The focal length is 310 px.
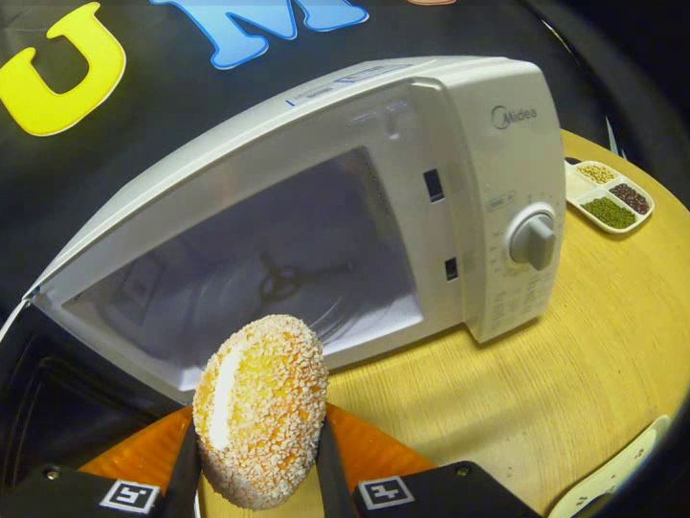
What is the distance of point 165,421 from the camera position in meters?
0.097

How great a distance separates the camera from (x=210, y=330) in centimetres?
30.2

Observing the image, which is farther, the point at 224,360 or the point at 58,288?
the point at 58,288

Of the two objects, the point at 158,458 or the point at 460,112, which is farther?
the point at 460,112

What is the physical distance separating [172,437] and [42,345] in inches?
5.86

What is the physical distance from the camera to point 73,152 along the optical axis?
0.379m

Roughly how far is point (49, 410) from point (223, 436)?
155 mm

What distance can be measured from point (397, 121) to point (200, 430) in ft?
0.601

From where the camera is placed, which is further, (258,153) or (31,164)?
(31,164)

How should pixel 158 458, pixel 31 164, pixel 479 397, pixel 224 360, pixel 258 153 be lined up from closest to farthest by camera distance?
1. pixel 158 458
2. pixel 224 360
3. pixel 258 153
4. pixel 479 397
5. pixel 31 164

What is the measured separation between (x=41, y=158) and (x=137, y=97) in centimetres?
25.1

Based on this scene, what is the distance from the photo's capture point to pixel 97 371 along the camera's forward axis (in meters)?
0.167

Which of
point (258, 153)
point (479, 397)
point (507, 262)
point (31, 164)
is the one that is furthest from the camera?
point (31, 164)

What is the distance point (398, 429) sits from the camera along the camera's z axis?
21.5 cm

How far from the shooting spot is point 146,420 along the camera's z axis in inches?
7.44

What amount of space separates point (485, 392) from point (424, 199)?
0.181 m

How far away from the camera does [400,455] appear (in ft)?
0.294

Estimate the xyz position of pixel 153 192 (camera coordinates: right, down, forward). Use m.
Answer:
(-0.098, -0.043, 0.136)

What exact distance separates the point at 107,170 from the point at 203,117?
0.220m

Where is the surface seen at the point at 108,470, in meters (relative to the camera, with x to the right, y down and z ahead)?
(-0.068, 0.078, 0.052)

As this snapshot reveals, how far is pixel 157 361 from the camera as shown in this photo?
0.746 feet

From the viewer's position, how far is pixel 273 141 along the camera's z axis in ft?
0.443

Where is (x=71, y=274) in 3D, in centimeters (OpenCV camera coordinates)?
(-18.0, 0.8, 14.4)
